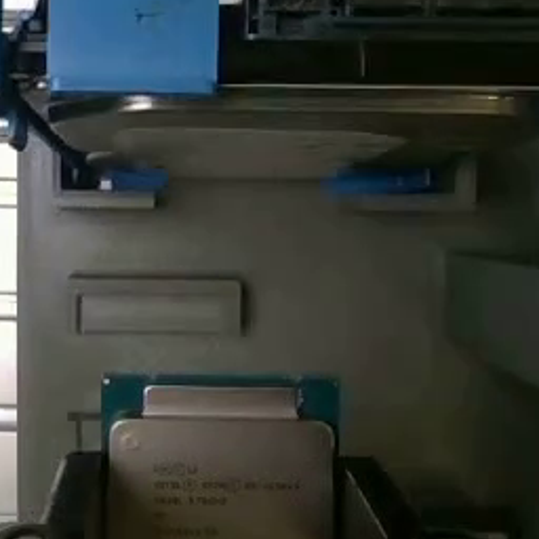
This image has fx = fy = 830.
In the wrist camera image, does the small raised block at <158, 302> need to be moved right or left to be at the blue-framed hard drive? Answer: Right
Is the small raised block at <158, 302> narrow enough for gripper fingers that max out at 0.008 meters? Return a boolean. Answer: False
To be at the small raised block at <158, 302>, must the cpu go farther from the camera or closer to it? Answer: Farther
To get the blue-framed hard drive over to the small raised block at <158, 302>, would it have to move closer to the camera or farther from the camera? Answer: Farther
